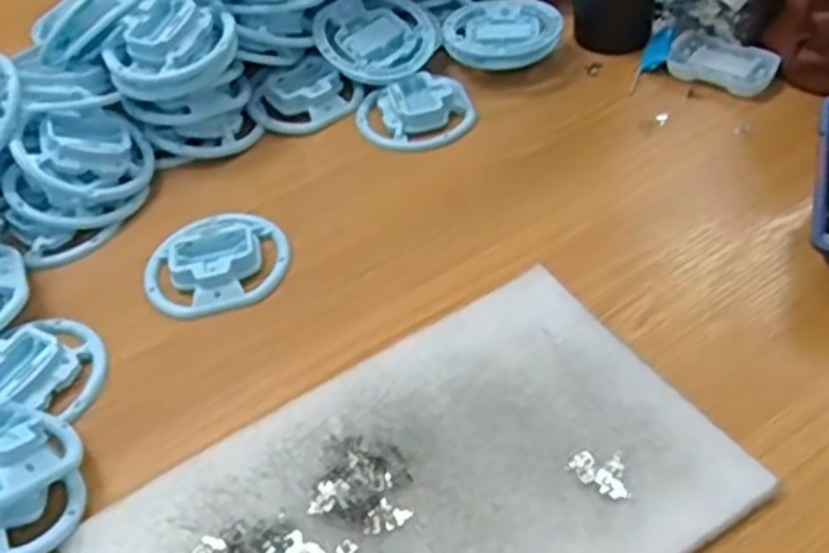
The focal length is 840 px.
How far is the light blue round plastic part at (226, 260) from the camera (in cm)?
61.3
